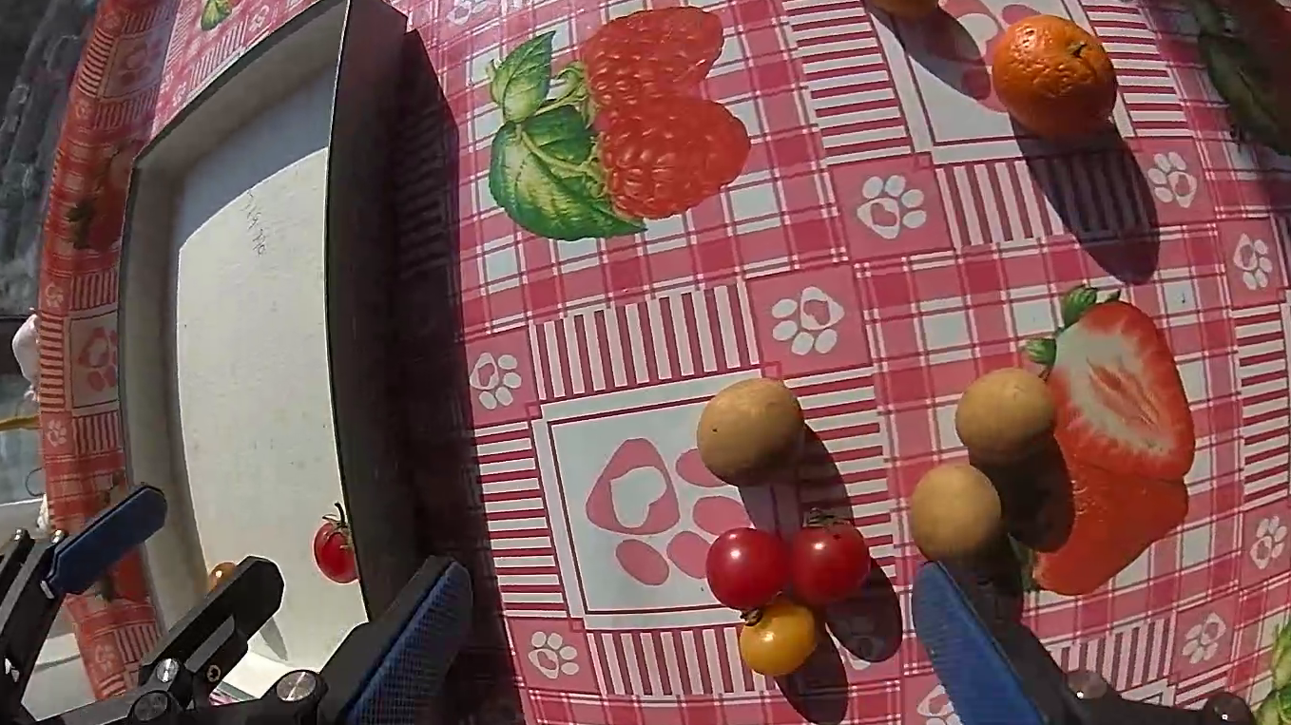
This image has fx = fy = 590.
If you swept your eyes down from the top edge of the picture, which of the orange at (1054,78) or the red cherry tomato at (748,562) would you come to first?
the orange
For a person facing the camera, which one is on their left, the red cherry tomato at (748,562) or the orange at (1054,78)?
the orange
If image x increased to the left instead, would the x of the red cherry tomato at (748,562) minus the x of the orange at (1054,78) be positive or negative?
positive
